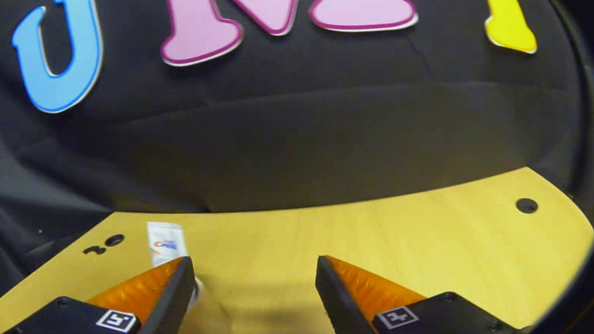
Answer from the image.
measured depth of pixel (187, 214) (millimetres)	516
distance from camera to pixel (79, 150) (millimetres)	382
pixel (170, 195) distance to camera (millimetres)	475
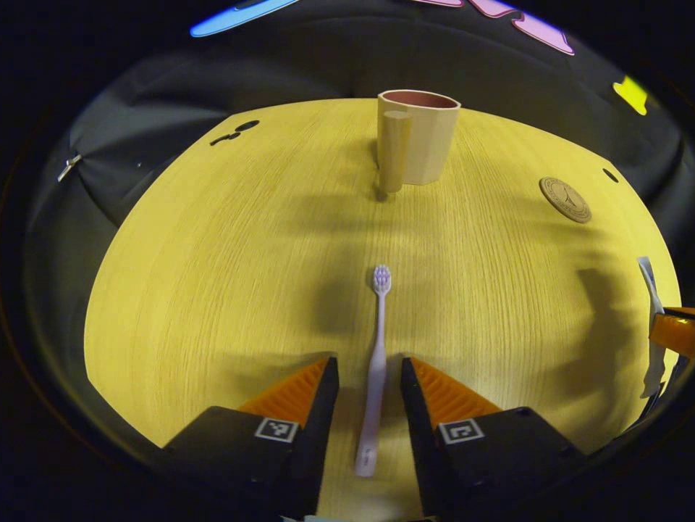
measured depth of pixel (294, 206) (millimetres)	221
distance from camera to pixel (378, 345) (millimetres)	142
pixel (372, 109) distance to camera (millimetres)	354
